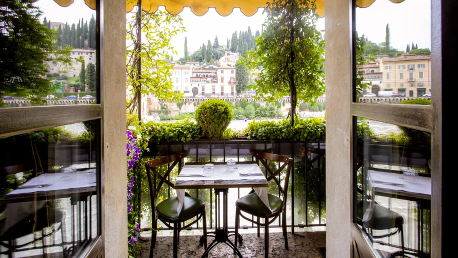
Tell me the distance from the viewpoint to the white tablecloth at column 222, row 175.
The camera is 2.48 m from the white tablecloth at column 222, row 175.

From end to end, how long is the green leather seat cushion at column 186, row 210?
0.39 m.

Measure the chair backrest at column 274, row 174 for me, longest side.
around 0.50 m

